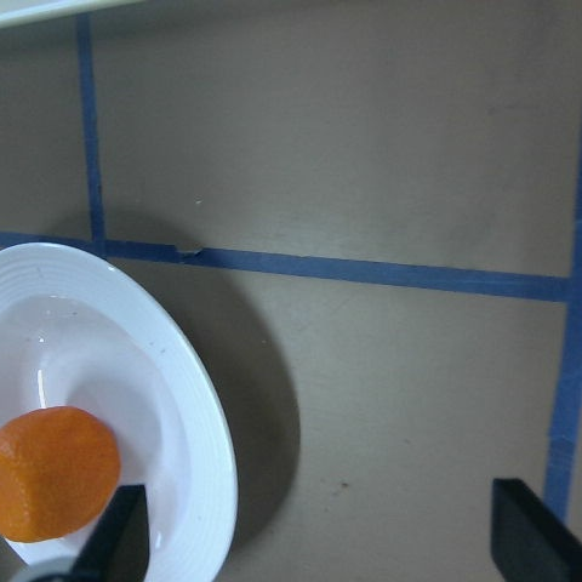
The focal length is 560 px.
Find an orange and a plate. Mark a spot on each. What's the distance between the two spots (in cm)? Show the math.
Orange: pixel (49, 467), depth ≈ 29.5 cm
Plate: pixel (49, 327), depth ≈ 33.2 cm
Offset across the image ≈ 7.2 cm
Depth offset = 33.2 - 29.5 = 3.7 cm
Distance = √(offset across the image² + depth offset²) = √(7.2² + 3.7²) = 8.1 cm
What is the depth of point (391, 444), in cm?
26.5
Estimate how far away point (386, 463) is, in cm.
26.9
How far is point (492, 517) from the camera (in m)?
0.146
